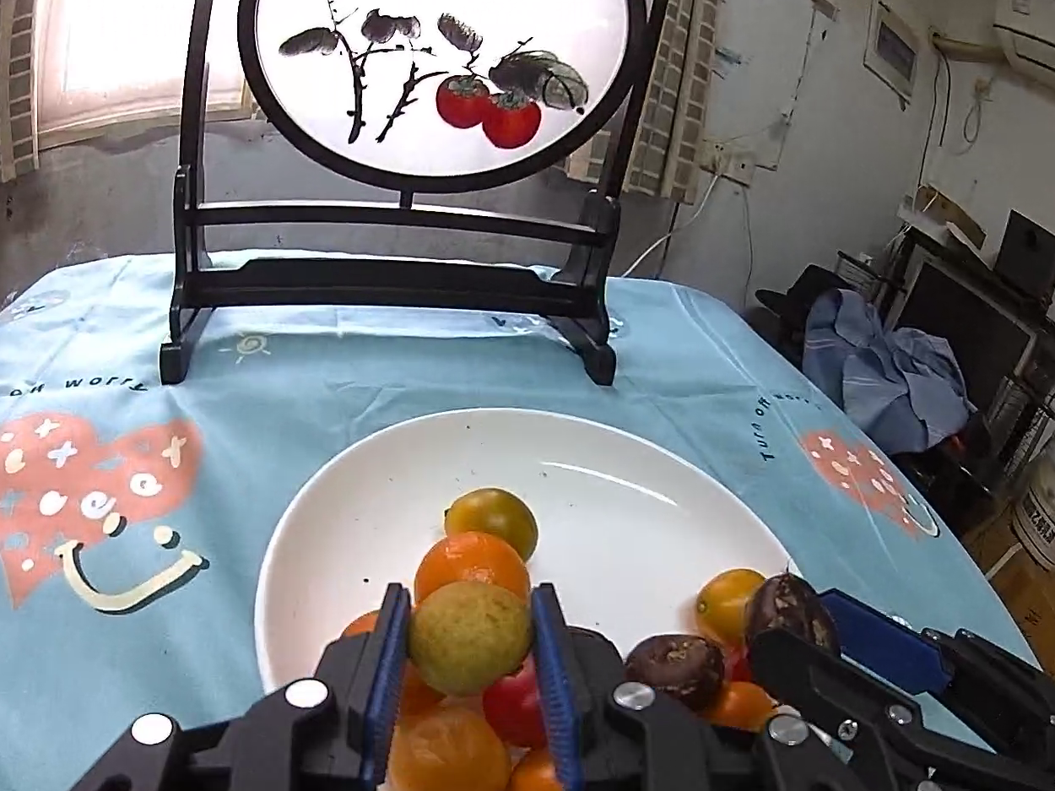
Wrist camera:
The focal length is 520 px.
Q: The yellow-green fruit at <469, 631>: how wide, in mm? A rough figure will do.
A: Around 28 millimetres, I'd say.
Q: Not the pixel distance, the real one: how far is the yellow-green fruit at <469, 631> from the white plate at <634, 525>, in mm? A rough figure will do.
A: Looks like 196 millimetres.
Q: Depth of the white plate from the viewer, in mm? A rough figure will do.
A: Estimated at 278 millimetres.
